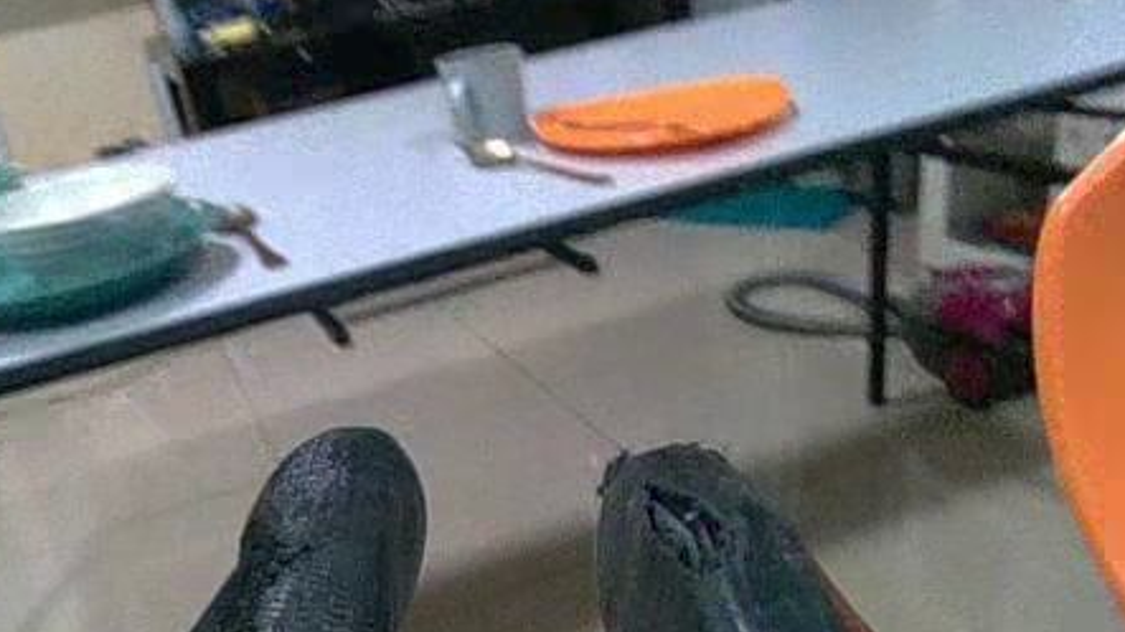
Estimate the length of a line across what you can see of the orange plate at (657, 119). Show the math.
Real size ≈ 21.6 cm
Opposite edges: (538, 137), (789, 101)
Size in pixels = √((789 - 538)² + (137 - 101)²) = 254 px
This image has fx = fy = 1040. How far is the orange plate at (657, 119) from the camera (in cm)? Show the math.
Distance from the camera = focal length · real size / size in pixels = 1040 · 21.6 / 254 = 88.4 cm
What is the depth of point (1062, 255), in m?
0.203
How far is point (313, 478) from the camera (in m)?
0.079
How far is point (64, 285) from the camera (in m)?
0.673
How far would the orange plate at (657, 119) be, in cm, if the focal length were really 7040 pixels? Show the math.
Distance from the camera = focal length · real size / size in pixels = 7040 · 21.6 / 254 = 598.7 cm
